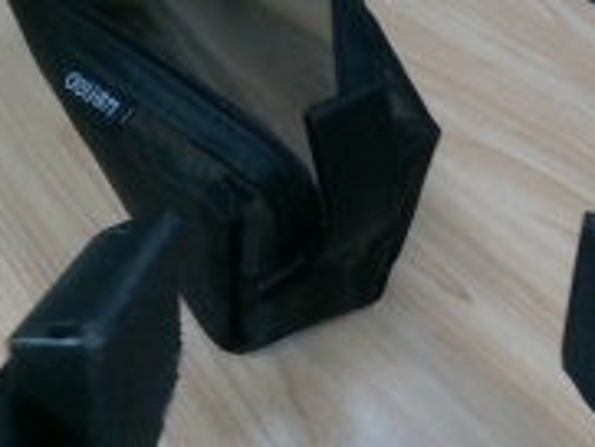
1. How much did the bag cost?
Can't tell from the photo.
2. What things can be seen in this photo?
A black zippered mesh pouch, a light wood-grain surface, and black gripper fingers at the edges.
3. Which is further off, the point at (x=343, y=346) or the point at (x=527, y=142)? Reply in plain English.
For the point at (x=343, y=346) versus the point at (x=527, y=142), the deeper object is the point at (x=527, y=142).
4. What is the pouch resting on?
The pouch is on a light wood-grain surface.
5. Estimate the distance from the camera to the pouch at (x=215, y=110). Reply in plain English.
The estimated depth of the pouch at (x=215, y=110) from the camera is 6.5 in.
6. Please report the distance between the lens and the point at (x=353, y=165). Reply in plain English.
The photo places the point at (x=353, y=165) at a depth of 6.1 in.
